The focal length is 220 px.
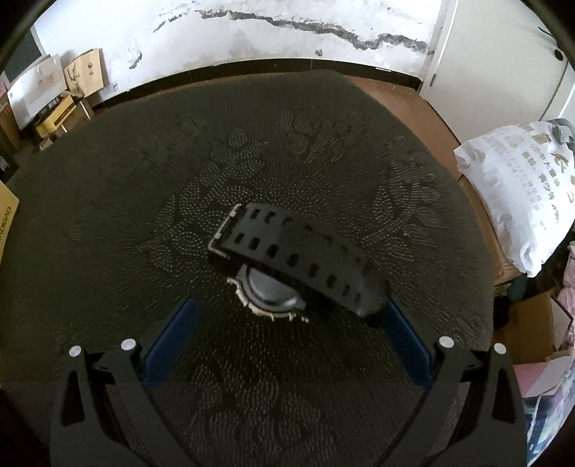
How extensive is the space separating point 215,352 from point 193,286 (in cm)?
4.3

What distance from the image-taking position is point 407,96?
1088 mm

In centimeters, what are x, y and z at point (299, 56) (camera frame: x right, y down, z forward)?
(6.7, -111.7, 103.3)

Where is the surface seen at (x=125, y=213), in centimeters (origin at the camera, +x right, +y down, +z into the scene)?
(-13.8, -1.9, 14.9)

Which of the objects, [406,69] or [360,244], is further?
[406,69]

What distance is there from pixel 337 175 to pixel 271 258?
0.117 m

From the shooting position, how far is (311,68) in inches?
43.51

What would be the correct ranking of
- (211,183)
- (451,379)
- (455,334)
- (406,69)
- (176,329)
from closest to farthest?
1. (451,379)
2. (176,329)
3. (455,334)
4. (211,183)
5. (406,69)

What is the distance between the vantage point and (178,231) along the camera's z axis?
5.60 inches

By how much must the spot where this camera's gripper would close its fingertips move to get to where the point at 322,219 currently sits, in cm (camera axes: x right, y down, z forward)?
(2.1, -4.7, 1.8)

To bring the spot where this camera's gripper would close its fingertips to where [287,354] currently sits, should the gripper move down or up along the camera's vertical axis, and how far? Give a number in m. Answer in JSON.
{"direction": "down", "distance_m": 0.029}

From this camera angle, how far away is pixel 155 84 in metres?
1.042

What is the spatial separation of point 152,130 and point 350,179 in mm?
223

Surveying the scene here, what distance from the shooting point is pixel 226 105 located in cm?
21.4

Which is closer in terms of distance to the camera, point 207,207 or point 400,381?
point 400,381

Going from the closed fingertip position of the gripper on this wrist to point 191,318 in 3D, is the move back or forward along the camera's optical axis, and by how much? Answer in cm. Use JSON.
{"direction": "back", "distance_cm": 3.0}

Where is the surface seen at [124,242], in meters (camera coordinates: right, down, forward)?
(-0.128, 0.005, 0.137)

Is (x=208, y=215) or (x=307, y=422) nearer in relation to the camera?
(x=307, y=422)

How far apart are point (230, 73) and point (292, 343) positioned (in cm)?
152.9

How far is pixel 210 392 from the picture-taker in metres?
0.097

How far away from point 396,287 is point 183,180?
178 mm

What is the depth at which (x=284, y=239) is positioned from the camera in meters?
0.075

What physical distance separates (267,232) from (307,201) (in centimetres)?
8.2

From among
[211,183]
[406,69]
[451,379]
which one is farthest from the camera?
[406,69]

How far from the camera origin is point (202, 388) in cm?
9.8

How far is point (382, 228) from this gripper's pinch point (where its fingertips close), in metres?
0.078

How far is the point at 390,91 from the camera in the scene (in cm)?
109.7
